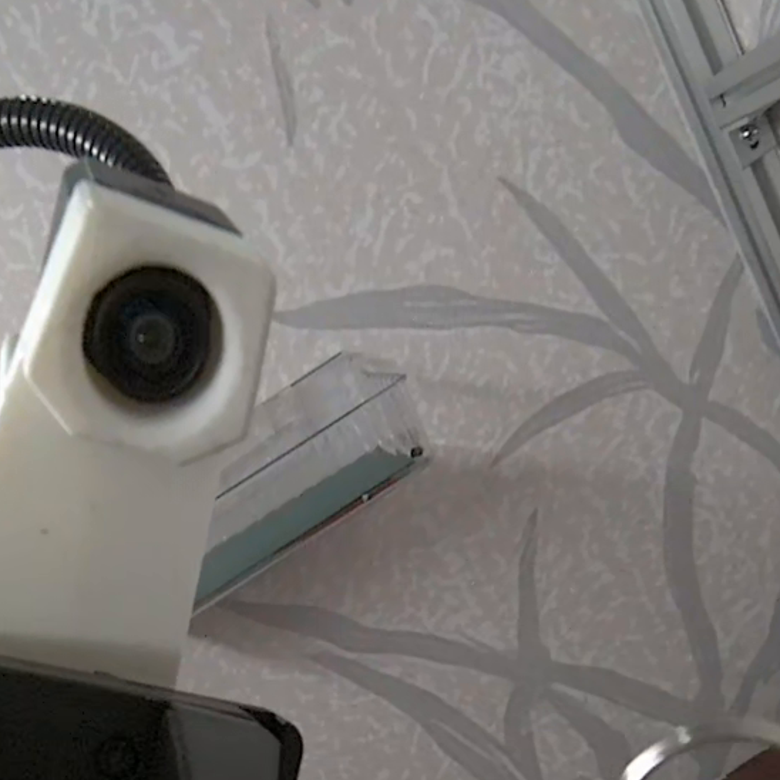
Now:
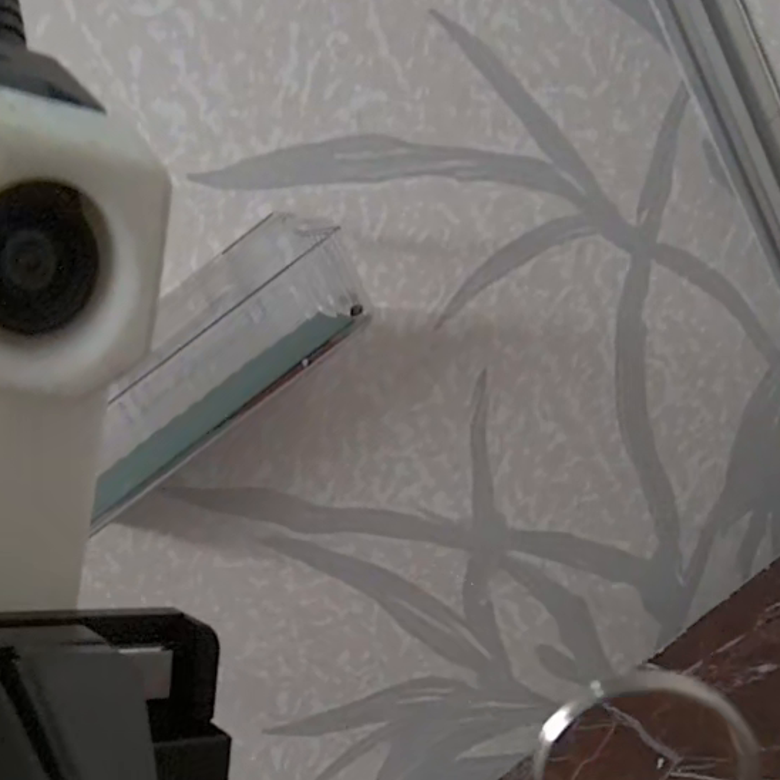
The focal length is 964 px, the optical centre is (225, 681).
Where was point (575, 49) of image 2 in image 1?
[636, 219]
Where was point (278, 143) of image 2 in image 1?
[350, 288]
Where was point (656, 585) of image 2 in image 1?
[697, 728]
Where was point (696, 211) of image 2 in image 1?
[747, 373]
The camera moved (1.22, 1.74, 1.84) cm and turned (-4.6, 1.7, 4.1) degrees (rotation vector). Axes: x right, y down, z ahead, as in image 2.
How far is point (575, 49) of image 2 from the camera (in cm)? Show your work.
In image 1: (636, 219)
Lens distortion: small, but non-square pixels can throw off triangulation
Depth by eye: about 65.5 cm
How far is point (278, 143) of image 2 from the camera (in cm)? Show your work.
In image 1: (350, 288)
Lens distortion: small, but non-square pixels can throw off triangulation
Depth by eye: about 64.6 cm
